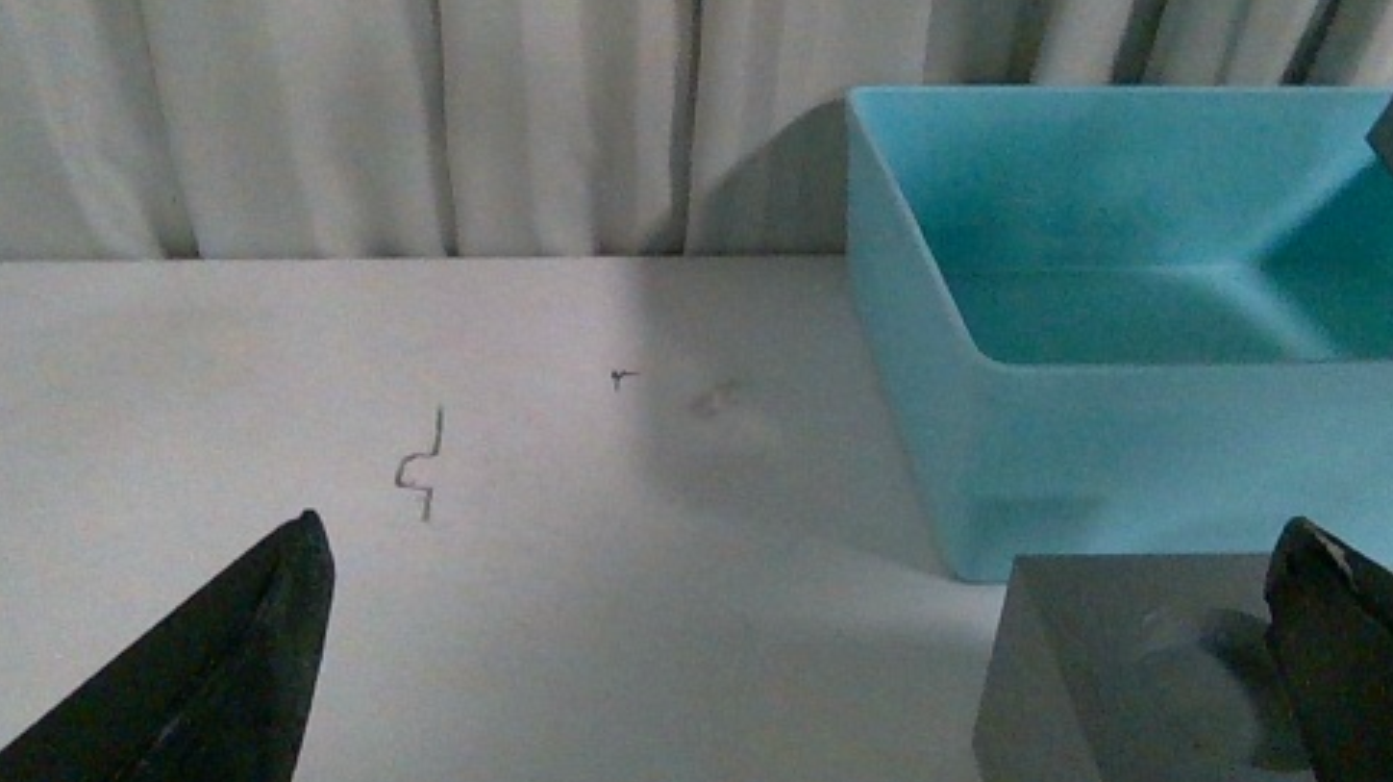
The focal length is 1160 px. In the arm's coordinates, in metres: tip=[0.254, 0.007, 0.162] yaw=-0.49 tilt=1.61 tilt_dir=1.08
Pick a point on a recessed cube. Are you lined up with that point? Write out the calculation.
Recessed cube: pixel (1166, 760)
Spot straight below the gripper: below the picture
Offset right in the picture ≈ 0.110 m
Offset up in the picture ≈ 0.100 m
Picture right, in the arm's axes = (cos(yaw), sin(yaw)) = (cos(-0.49), sin(-0.49)) = (0.882, -0.471)
Picture up, in the arm's axes = (-sin(yaw), cos(yaw)) = (0.471, 0.882)
Move = offset right × picture right + offset up × picture up = 0.110 × (0.882, -0.471) + 0.100 × (0.471, 0.882) = (0.144, 0.036) m
Target = tip + move = (0.254, 0.007) + (0.144, 0.036) = (0.398, 0.043) m
Distance to move = √(0.144² + 0.036²) = 0.148 m
Lined up (within 0.02 m)? 0.148 ≥ 0.02, so no
